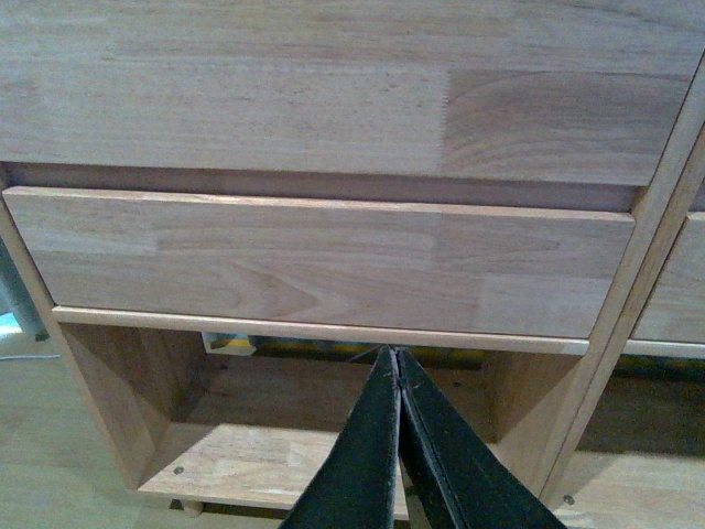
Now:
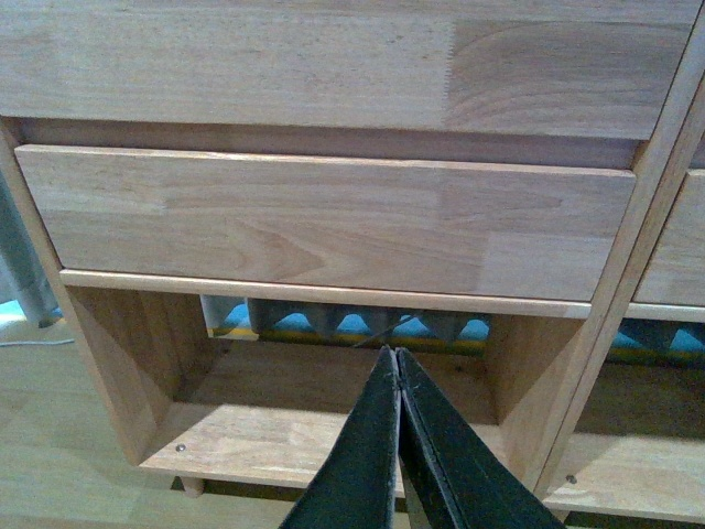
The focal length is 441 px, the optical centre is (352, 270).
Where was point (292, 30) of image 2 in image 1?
[282, 78]
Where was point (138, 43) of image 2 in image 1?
[125, 91]
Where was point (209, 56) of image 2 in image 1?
[198, 104]
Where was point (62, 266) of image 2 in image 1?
[54, 303]
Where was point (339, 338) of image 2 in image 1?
[336, 349]
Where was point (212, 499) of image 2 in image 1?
[211, 519]
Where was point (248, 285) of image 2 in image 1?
[243, 323]
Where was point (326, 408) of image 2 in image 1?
[324, 427]
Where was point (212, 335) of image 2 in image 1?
[209, 349]
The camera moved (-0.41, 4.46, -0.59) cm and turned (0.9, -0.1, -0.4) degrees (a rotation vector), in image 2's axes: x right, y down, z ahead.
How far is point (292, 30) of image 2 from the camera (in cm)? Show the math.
In image 1: (282, 78)
Lens distortion: small
Without the rotation = (282, 78) rotated by (-0.9, 0.1, 0.4) degrees = (285, 86)
Parallax in y = 86 - 30 = 56 px
Pixels from centre = 86 - 270 = -184 px
Depth = (focal length · move down - pixels from centre · move ahead) / parallax = (441 · 4.46 - (-184) · (-0.59)) / 56 = (1966.86 - 108.56) / 56 = 1858.3 / 56 = 33.2 cm
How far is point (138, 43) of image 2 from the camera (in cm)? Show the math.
In image 1: (125, 91)
Lens distortion: small
Without the rotation = (125, 91) rotated by (-0.9, 0.1, 0.4) degrees = (129, 98)
Parallax in y = 98 - 43 = 55 px
Pixels from centre = 98 - 270 = -172 px
Depth = (focal length · move down - pixels from centre · move ahead) / parallax = (441 · 4.46 - (-172) · (-0.59)) / 55 = (1966.86 - 101.48) / 55 = 1865.38 / 55 = 33.9 cm
